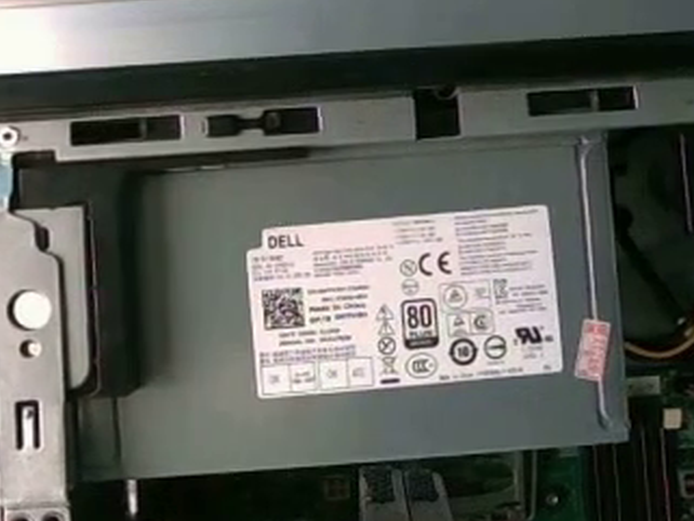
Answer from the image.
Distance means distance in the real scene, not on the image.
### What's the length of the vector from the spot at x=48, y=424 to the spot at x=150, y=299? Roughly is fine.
4 cm

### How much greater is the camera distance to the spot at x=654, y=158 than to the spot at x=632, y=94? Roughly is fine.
16 cm

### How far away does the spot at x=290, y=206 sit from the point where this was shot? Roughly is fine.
22 cm

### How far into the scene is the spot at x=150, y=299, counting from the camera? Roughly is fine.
22 cm

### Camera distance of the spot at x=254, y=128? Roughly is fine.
21 cm

